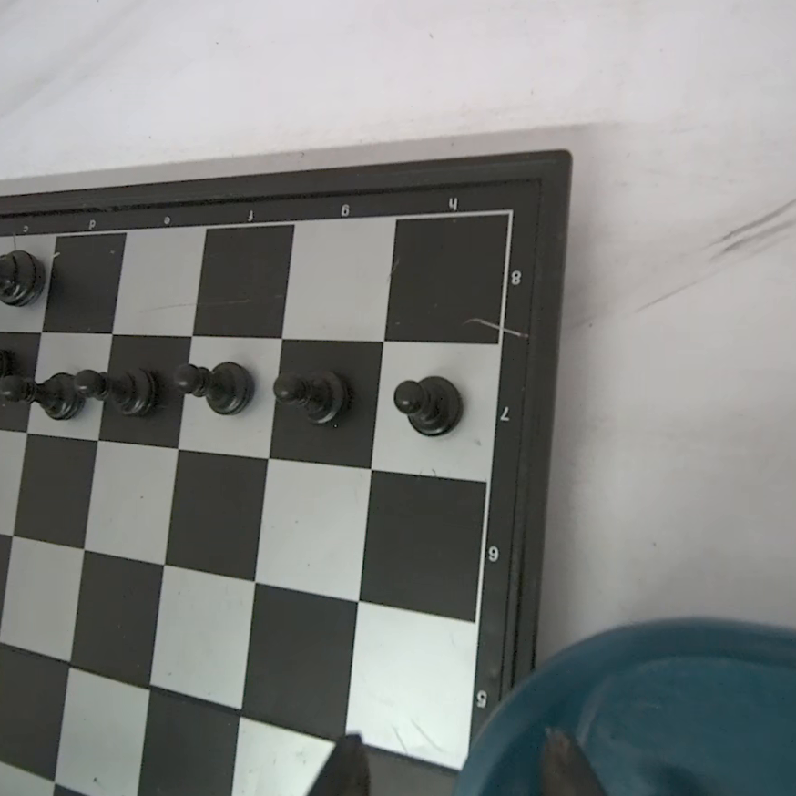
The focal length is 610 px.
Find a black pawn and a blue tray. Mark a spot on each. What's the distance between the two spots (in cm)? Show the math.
Black pawn: at (226, 382), depth: about 18.7 cm
Blue tray: at (729, 724), depth: about 15.6 cm
Difference across the image: about 16.3 cm
Depth difference = 18.7 - 15.6 = 3.1 cm
Total distance = sqrt(difference across the image^2 + depth difference^2) = sqrt(16.3^2 + 3.1^2) = 16.6 cm
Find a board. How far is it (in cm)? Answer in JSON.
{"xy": [117, 606], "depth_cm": 20.5}
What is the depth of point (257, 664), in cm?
18.5
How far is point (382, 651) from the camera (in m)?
0.17
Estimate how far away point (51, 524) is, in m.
0.22
